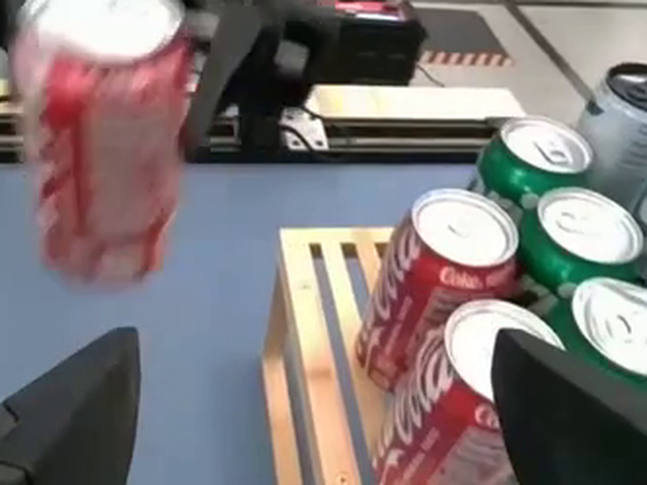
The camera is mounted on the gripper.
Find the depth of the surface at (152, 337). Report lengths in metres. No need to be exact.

0.59 metres

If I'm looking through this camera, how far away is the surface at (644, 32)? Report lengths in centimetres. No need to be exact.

333 centimetres

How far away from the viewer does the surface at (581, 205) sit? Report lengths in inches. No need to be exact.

14 inches

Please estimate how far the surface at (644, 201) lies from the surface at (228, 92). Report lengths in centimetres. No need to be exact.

24 centimetres

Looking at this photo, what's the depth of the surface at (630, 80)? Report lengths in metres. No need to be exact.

0.40 metres

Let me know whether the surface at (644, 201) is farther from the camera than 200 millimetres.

Yes

